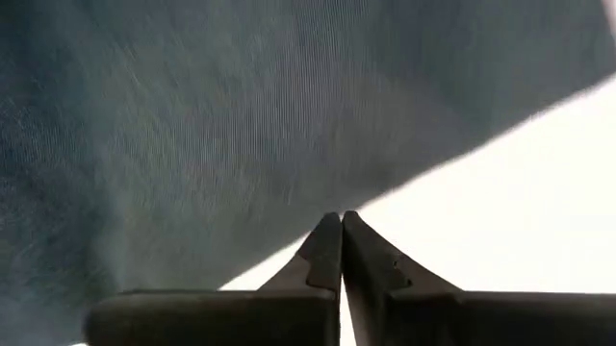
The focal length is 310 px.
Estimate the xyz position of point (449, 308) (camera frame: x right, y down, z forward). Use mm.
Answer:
(17, 17, 38)

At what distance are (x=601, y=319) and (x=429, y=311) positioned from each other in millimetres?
18

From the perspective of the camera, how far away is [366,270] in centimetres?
7.1

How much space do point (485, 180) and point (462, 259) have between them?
5.0 centimetres

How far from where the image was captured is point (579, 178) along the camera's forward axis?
177mm

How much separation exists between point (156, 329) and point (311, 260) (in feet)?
0.125

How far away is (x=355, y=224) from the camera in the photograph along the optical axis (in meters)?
0.092

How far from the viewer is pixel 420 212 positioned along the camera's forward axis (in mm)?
185

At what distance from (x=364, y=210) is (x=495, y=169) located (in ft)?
0.260

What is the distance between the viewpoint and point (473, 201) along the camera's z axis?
184mm

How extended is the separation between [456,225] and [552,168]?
6.2 centimetres

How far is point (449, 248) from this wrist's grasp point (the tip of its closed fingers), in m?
0.112

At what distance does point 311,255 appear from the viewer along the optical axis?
0.236 feet

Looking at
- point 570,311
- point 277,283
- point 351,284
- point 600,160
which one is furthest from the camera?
point 600,160

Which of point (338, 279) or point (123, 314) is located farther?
point (338, 279)

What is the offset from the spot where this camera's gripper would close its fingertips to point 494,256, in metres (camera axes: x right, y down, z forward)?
(0.102, 0.031, 0.079)

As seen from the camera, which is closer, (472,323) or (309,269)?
(472,323)

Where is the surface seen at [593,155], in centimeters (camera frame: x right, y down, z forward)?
(16.1, -1.1, 17.5)

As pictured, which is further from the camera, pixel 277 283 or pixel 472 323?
pixel 277 283

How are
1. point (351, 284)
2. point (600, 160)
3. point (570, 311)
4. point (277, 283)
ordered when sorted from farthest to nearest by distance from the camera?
point (600, 160) > point (351, 284) > point (277, 283) > point (570, 311)

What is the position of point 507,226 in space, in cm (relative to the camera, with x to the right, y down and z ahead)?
(11.8, 3.1, 18.5)

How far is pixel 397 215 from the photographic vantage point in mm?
186

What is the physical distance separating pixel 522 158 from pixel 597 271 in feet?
0.279

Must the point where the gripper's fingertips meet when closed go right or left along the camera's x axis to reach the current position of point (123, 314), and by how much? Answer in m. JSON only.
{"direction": "left", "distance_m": 0.032}

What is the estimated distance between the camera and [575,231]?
7.16 inches

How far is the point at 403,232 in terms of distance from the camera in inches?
7.39

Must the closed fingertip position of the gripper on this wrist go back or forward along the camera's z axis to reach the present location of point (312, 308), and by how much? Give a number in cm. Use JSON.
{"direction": "back", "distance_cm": 7.5}
